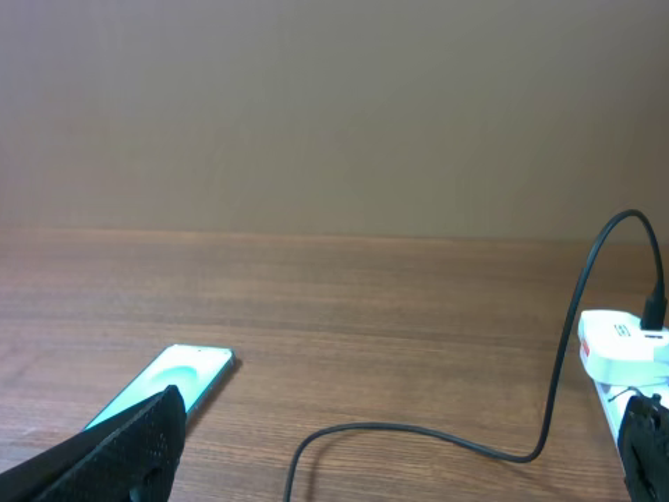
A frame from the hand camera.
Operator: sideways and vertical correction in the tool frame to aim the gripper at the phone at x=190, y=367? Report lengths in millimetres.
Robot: 183 left, then 178 down
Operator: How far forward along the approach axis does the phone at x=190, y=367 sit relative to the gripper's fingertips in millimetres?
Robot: 233
